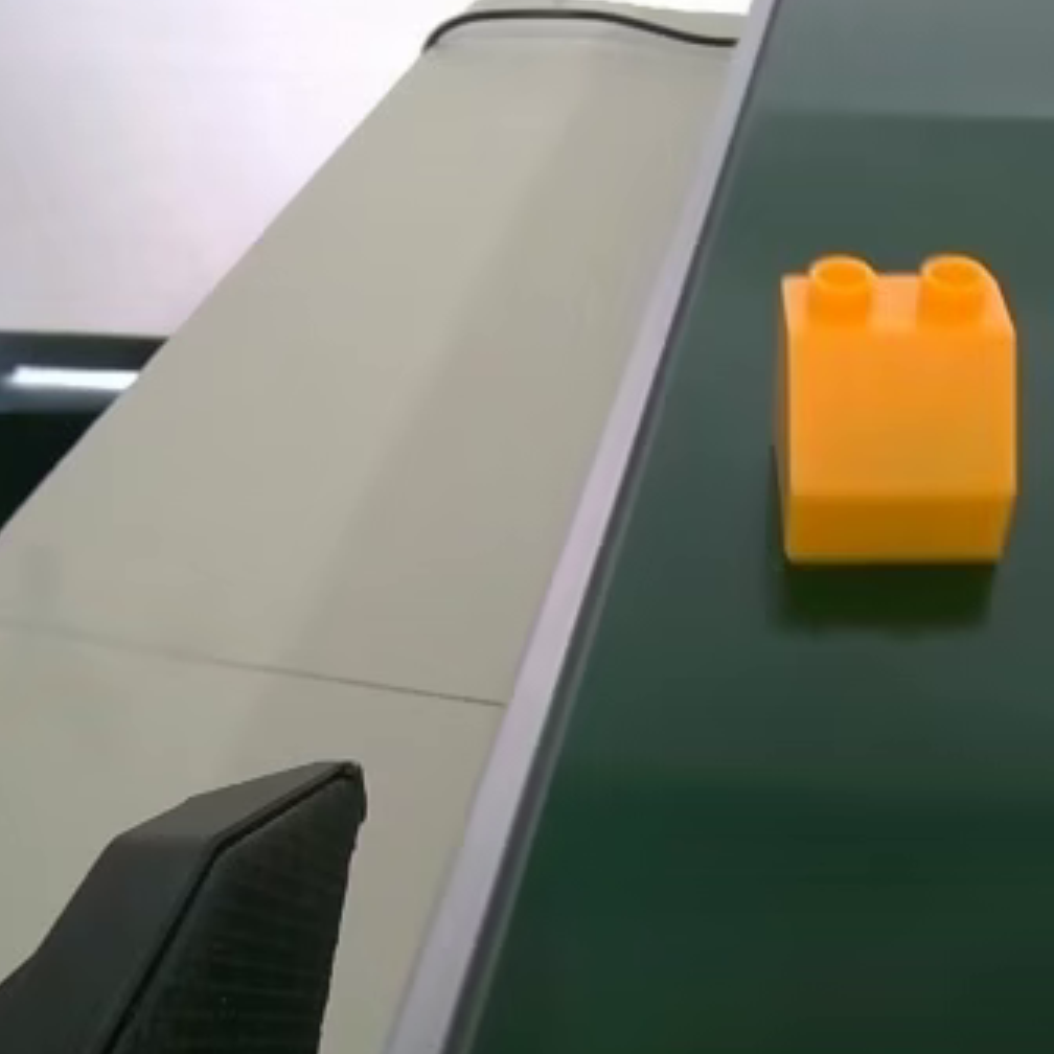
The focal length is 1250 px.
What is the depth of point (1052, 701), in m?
0.151
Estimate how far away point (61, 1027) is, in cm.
6.2
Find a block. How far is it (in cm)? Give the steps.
Location: (895, 412)
Endpoints: (898, 274), (898, 563)
Span in pixels = 563 - 274 = 289 px
True span ≈ 3.9 cm
Depth = focal length × true span / span in pixels = 1250 × 3.9 / 289 = 16.9 cm
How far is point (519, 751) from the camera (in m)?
0.150
